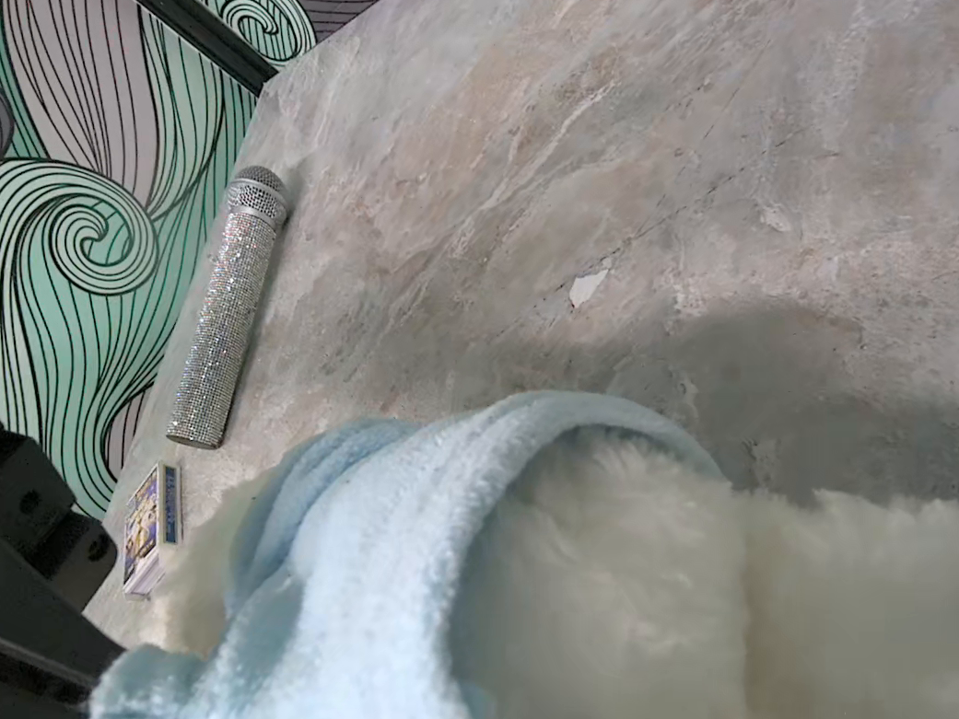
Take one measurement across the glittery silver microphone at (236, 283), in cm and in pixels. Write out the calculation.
True span ≈ 22.6 cm
Opposite edges: (196, 445), (265, 168)
Span in pixels = √((265 − 196)² + (445 − 168)²) = 285 px
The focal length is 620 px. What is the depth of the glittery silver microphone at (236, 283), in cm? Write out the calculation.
Distance = focal length × true span / span in pixels = 620 × 22.6 / 285 = 49.2 cm
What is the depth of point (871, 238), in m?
0.209
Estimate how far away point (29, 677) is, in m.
0.123
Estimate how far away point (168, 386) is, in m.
0.620
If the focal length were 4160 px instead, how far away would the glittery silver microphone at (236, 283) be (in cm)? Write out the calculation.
Distance = focal length × true span / span in pixels = 4160 × 22.6 / 285 = 329.9 cm
